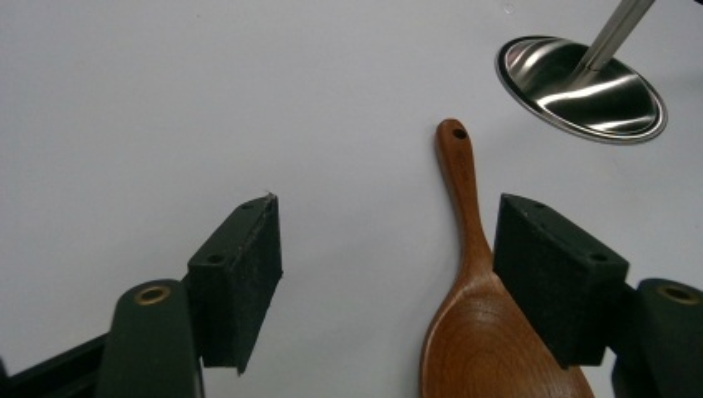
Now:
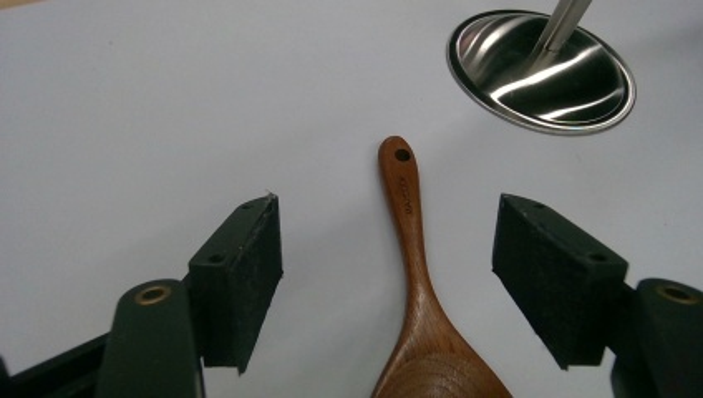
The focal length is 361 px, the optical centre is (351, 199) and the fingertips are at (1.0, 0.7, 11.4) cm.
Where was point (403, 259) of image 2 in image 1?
[457, 218]
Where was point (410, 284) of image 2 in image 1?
[466, 236]
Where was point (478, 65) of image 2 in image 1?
[525, 75]
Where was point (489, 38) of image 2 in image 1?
[536, 54]
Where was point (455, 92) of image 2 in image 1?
[503, 95]
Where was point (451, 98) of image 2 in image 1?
[500, 100]
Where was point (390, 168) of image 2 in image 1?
[448, 143]
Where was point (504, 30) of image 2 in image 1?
[550, 48]
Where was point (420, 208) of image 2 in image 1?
[474, 176]
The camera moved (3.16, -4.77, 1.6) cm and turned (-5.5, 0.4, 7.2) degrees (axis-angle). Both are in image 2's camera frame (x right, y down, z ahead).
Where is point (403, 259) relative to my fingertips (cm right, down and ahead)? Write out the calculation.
Match in image 1: (457, 218)
Lens distortion: small
With the camera's turn undone = (457, 218) rotated by (5.5, -0.4, -7.2) degrees = (454, 170)
Disparity in y = 170 - 259 = -89 px
Pixels from centre = 170 - 199 = -29 px
Depth = (focal length · move down - pixels from centre · move ahead) / disparity = (361 · (-4.77) - (-29) · 1.6) / (-89) = (-1721.97 - (-46.4)) / (-89) = -1675.57 / (-89) = 18.8 cm
Right of the camera = (x - centre x) · depth / focal length = (403 - 351) · 18.8 / 361 = 2.7 cm
Down from the camera = (y - centre y) · depth / focal length = (259 - 199) · 18.8 / 361 = 3.1 cm
From the fingertips = (right, down, depth) - fingertips = (2.7, 3.1, 18.8) - (1.0, 0.7, 11.4) = (1.7, 2.4, 7.4) cm
Between the fingers? no
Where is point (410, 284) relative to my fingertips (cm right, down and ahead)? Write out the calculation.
Match in image 1: (466, 236)
Lens distortion: small
With the camera's turn undone = (466, 236) rotated by (5.5, -0.4, -7.2) degrees = (464, 187)
Disparity in y = 187 - 284 = -97 px
Pixels from centre = 187 - 199 = -12 px
Depth = (focal length · move down - pixels from centre · move ahead) / disparity = (361 · (-4.77) - (-12) · 1.6) / (-97) = (-1721.97 - (-19.2)) / (-97) = -1702.77 / (-97) = 17.6 cm
Right of the camera = (x - centre x) · depth / focal length = (410 - 351) · 17.6 / 361 = 2.9 cm
Down from the camera = (y - centre y) · depth / focal length = (284 - 199) · 17.6 / 361 = 4.1 cm
From the fingertips = (right, down, depth) - fingertips = (2.9, 4.1, 17.6) - (1.0, 0.7, 11.4) = (1.9, 3.4, 6.2) cm
Between the fingers? no
